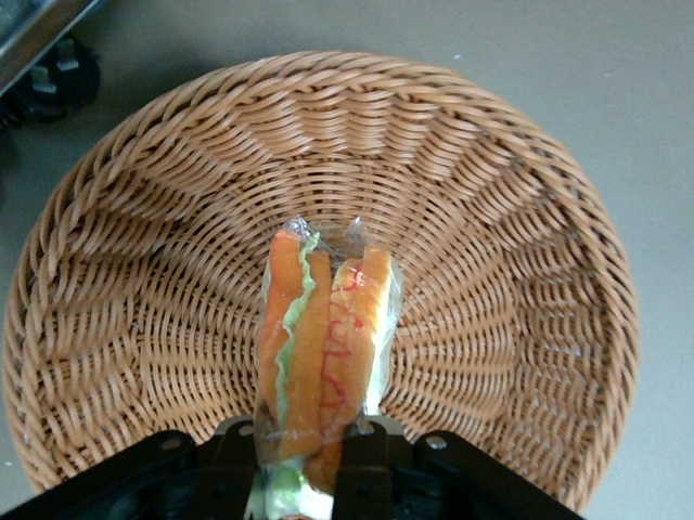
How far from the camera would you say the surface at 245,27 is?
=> About 214 mm.
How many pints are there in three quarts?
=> There are six pints in three quarts.
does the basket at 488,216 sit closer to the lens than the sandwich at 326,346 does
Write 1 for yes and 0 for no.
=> 0
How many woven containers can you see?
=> Just one.
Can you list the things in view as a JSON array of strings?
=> ["round wicker basket", "plastic-wrapped hot dog or sandwich", "black gripper fingers", "grey surface", "black object at the top left", "metallic edge at the top left"]
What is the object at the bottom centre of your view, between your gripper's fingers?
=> It is a hot dog or sandwich in a bun, wrapped in clear plastic.
